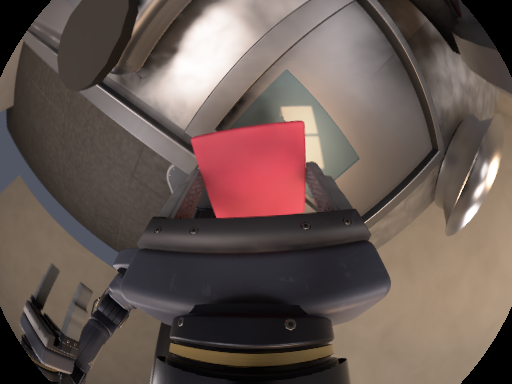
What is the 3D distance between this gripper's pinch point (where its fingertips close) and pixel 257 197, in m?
0.03

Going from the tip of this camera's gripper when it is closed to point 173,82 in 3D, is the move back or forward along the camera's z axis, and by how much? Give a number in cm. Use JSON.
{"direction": "forward", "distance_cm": 2.7}

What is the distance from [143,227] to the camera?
5.265 ft

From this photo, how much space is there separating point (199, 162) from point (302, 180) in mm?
99

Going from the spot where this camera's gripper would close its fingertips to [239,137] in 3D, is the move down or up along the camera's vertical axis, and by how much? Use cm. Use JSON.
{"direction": "up", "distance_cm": 2.7}

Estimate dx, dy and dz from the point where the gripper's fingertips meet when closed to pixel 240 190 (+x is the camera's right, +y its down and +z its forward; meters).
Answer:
(-0.013, 0.017, 0.002)

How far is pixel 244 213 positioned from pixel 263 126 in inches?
3.68

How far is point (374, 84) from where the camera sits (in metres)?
0.17

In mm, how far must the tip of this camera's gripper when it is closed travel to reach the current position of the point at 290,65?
151

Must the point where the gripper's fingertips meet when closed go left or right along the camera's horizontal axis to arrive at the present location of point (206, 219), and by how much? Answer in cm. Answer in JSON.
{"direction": "left", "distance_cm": 2.2}

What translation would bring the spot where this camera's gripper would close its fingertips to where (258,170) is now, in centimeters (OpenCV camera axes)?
(0.4, -0.1, -1.0)

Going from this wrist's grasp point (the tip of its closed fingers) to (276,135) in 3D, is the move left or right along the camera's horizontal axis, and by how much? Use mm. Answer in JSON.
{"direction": "right", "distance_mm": 19}

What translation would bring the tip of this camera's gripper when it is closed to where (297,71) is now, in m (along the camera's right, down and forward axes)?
(0.056, -0.137, 0.012)

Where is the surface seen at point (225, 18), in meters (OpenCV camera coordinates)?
(-0.041, -0.234, 0.139)

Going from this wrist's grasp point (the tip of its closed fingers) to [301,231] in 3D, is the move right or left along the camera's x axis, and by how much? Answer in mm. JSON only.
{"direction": "right", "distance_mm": 21}

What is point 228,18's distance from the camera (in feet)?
0.46

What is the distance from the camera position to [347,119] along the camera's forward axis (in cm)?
20.9

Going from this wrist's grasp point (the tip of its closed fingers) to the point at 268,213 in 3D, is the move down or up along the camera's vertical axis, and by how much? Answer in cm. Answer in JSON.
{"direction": "down", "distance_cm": 4.1}

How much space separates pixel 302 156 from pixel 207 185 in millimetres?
94

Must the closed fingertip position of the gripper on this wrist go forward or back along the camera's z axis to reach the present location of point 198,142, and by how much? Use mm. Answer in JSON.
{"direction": "back", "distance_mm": 26}
